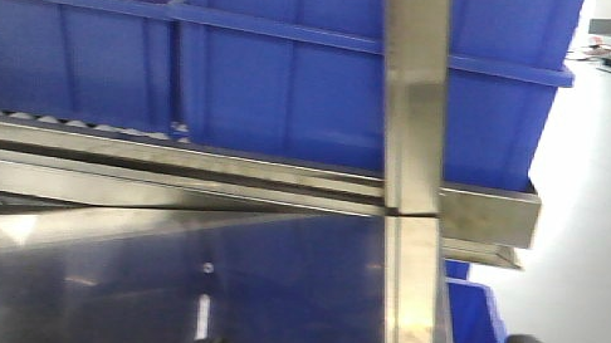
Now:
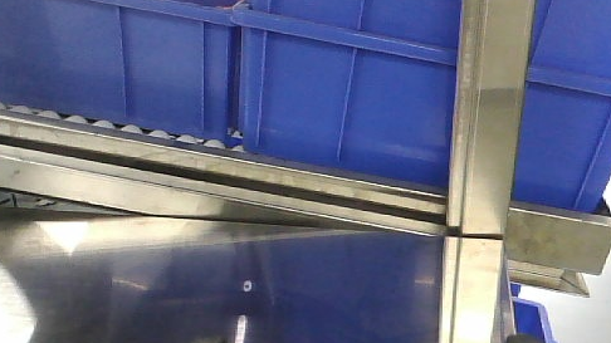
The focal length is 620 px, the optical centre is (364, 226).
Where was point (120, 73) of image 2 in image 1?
[62, 69]
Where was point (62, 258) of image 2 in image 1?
[12, 249]
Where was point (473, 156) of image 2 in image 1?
[405, 141]
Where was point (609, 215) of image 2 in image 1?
[534, 192]
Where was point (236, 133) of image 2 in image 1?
[181, 126]
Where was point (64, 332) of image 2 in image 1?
[17, 317]
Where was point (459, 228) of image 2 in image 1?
[397, 208]
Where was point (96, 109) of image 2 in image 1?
[39, 105]
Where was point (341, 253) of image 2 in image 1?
[285, 235]
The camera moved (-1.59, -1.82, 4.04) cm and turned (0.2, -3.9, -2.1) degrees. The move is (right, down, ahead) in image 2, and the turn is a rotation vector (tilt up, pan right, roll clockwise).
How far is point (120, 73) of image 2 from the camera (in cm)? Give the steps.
Match in image 1: (62, 69)
Lens distortion: small
Without the rotation = (62, 69) rotated by (-0.2, 3.9, 2.1) degrees = (118, 66)
Disparity in y = 66 - 73 = -7 px, too small to triangulate
Depth by eye ≈ 78.0 cm
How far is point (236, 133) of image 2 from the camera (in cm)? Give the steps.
Match in image 1: (181, 126)
Lens distortion: small
Without the rotation = (181, 126) rotated by (-0.2, 3.9, 2.1) degrees = (230, 124)
Disparity in y = 124 - 133 = -9 px, too small to triangulate
Depth by eye ≈ 81.4 cm
